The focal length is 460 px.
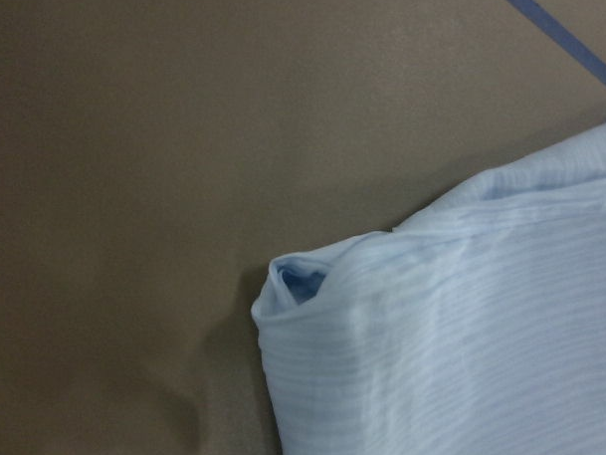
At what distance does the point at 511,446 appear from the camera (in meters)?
0.196

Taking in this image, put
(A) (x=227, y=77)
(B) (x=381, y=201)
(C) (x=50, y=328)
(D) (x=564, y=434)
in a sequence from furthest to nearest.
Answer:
(D) (x=564, y=434) > (B) (x=381, y=201) > (A) (x=227, y=77) > (C) (x=50, y=328)

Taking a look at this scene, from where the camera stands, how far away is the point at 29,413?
139 mm

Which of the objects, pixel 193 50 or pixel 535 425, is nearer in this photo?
pixel 193 50

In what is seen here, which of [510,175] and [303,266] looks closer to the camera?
[303,266]

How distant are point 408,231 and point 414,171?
32 mm

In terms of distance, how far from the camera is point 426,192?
19.1cm

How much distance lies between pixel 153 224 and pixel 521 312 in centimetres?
15.5

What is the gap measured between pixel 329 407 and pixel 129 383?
0.065 metres

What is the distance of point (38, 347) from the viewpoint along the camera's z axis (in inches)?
5.51

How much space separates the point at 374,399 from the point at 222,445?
55mm

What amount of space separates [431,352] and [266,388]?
63mm

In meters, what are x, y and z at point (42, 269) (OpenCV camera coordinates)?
(-0.079, 0.013, 0.141)

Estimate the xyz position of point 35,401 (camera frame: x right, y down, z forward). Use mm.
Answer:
(-80, 52, 139)

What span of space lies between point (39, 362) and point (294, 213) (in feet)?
0.308

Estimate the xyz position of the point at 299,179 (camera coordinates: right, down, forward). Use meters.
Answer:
(-0.001, -0.018, 0.171)

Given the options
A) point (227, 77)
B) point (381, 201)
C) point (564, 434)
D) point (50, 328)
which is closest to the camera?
point (50, 328)

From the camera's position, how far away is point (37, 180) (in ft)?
0.460

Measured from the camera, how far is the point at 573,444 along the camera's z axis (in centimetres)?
20.6

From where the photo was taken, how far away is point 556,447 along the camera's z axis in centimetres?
20.4

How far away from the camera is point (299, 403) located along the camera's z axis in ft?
0.507

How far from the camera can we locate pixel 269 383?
0.514 feet

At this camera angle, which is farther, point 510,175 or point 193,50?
point 510,175
